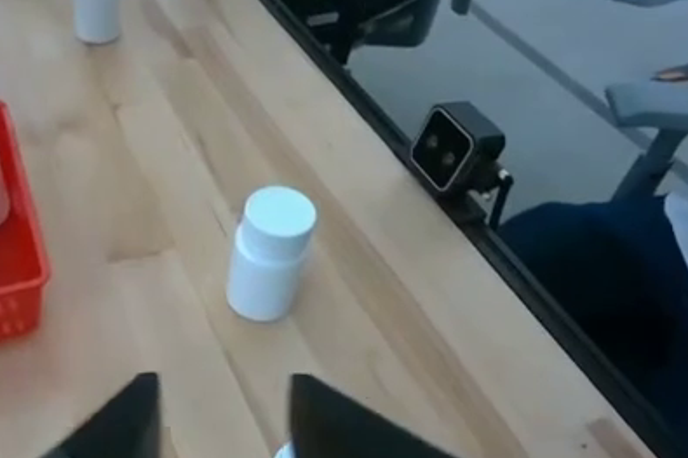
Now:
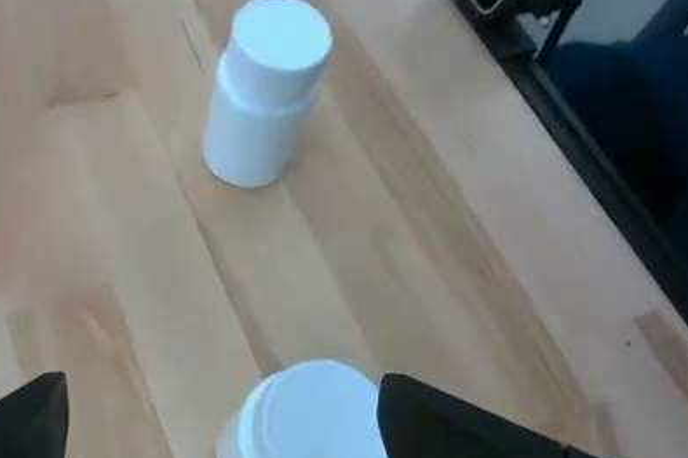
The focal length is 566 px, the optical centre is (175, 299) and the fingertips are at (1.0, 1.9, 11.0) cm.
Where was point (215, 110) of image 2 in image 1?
[234, 264]
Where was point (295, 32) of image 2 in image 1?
[290, 212]
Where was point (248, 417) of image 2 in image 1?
out of view
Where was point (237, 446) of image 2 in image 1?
out of view
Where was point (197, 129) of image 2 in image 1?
[222, 278]
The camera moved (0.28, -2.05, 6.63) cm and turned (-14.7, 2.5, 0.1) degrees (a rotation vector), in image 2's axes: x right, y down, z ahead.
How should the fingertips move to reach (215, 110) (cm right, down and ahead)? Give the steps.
Match in image 1: (234, 264)
Lens distortion: small
Corrected for the turn = (234, 264) rotated by (14.7, -2.5, -0.1) degrees = (211, 113)
Disparity in x = 211 - 215 = -4 px, too small to triangulate
Depth ≈ 22.5 cm
Right of the camera = (x - centre x) * depth / focal length = (215 - 175) * 22.5 / 566 = 1.6 cm
Down from the camera = (y - centre y) * depth / focal length = (110 - 299) * 22.5 / 566 = -7.5 cm
From the fingertips = (right, down, depth) - fingertips = (1.6, -7.5, 22.5) - (1.0, 1.9, 11.0) = (0.6, -9.4, 11.5) cm
Is that point where the fingertips would close? no
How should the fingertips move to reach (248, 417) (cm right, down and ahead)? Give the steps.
Match in image 1: out of view, so can't triangulate
Depth ≈ 17.3 cm
Right of the camera = (x - centre x) * depth / focal length = (248 - 175) * 17.3 / 566 = 2.2 cm
Down from the camera = (y - centre y) * depth / focal length = (417 - 299) * 17.3 / 566 = 3.6 cm
From the fingertips = (right, down, depth) - fingertips = (2.2, 3.6, 17.3) - (1.0, 1.9, 11.0) = (1.2, 1.7, 6.3) cm
Is that point where the fingertips would close? no
